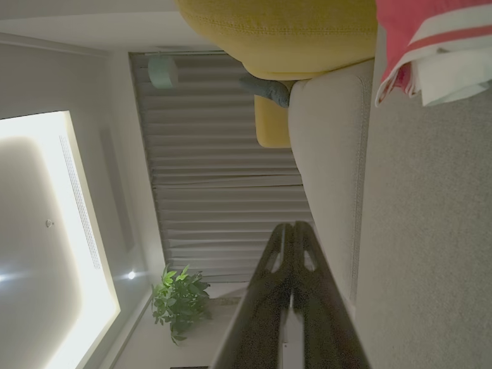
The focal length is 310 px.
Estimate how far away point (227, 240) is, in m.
4.253
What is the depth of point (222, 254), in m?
4.331
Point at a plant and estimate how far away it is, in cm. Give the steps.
Pixel: (178, 293)
Endpoints: (155, 319), (202, 281)
Span in pixels = sqrt((202 - 155)^2 + (319 - 281)^2) = 60 px
Real span: about 71.2 cm
Depth = focal length * real span / span in pixels = 310 * 71.2 / 60 = 367.9 cm
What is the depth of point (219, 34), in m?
0.509
